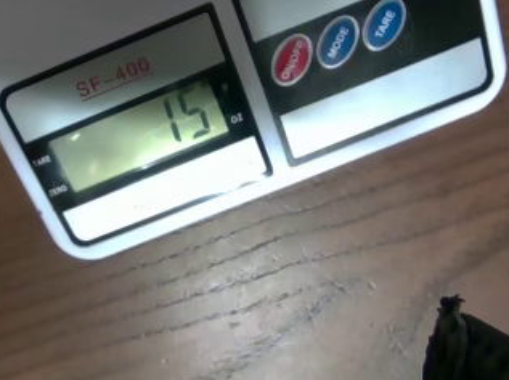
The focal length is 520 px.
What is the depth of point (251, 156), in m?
0.162
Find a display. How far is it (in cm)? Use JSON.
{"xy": [177, 121], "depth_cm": 15.7}
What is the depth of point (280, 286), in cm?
18.9
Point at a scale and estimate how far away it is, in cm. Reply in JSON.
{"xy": [191, 74], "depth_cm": 15.2}
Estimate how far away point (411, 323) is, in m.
0.194
